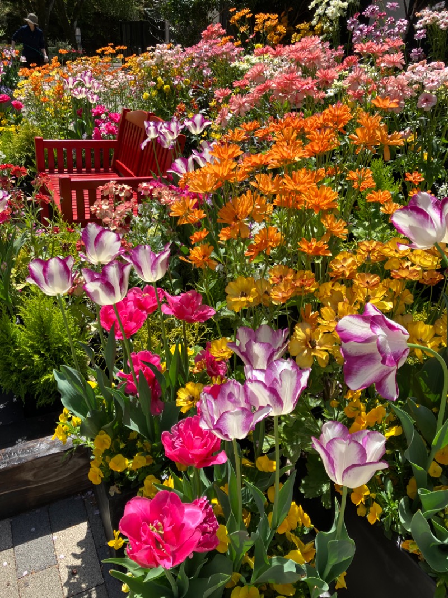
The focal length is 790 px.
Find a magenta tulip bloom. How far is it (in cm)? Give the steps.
Position in the image: (167, 530)
Opposite edges: (120, 531), (218, 526)
Size in pixels = sqrt((218 - 120)^2 + (531 - 526)^2) = 98 px
True size ≈ 11.1 cm
Depth = focal length * true size / size in pixels = 790 * 11.1 / 98 = 89.5 cm
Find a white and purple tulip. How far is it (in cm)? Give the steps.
Position in the image: (373, 351)
Opposite edges: (365, 306), (385, 398)
Size in pixels = sqrt((385 - 365)^2 + (398 - 306)^2) = 94 px
True size ≈ 10.0 cm
Depth = focal length * true size / size in pixels = 790 * 10.0 / 94 = 84.0 cm
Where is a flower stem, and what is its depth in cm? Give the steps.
Position in the image: (238, 480)
Opposite edges: (234, 438), (239, 526)
Size in pixels = sqrt((239 - 234)^2 + (526 - 438)^2) = 88 px
True size ≈ 10.4 cm
Depth = focal length * true size / size in pixels = 790 * 10.4 / 88 = 93.4 cm
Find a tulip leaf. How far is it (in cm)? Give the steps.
Position in the image: (283, 501)
Opposite edges: (273, 531), (294, 470)
Size in pixels = sqrt((294 - 273)^2 + (531 - 470)^2) = 65 px
True size ≈ 8.3 cm
Depth = focal length * true size / size in pixels = 790 * 8.3 / 65 = 100.9 cm
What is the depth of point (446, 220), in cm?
93.3
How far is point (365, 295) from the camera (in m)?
1.160
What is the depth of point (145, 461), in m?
1.255
